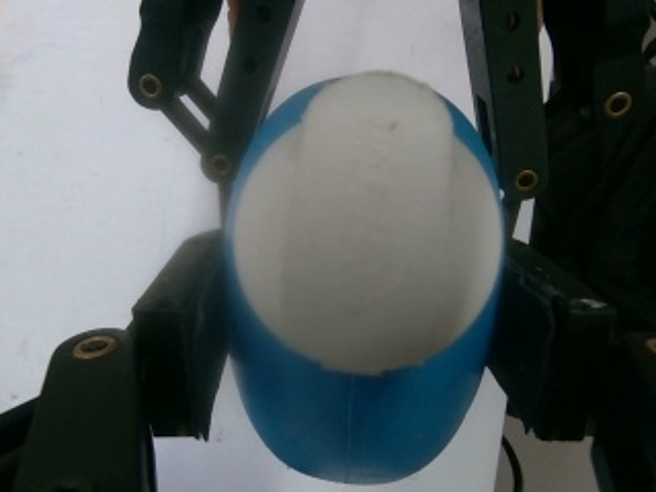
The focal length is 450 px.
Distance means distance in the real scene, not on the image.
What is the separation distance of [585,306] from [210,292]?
6.3cm

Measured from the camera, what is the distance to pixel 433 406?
0.264ft

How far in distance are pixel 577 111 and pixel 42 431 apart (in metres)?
0.118

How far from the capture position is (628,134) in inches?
17.77

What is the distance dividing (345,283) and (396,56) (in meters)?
0.354

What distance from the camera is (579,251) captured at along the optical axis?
1.553 feet

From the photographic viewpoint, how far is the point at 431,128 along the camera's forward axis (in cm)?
7.1

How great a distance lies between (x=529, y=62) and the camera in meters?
0.077

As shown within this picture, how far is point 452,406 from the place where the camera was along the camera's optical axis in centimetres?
8.4

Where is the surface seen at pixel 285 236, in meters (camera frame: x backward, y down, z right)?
(-0.073, -0.001, -0.007)

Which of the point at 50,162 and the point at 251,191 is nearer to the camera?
the point at 251,191

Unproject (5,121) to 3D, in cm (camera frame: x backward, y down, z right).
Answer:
(-39.7, -11.5, -30.0)

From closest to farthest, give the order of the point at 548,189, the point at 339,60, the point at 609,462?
1. the point at 609,462
2. the point at 339,60
3. the point at 548,189

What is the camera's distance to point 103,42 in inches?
15.61

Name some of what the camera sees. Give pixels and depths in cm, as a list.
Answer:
- white cap (365, 216): 6.9 cm

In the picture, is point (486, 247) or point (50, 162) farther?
point (50, 162)

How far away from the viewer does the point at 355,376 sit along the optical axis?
0.074 m

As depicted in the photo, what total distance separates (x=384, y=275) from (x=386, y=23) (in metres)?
0.369
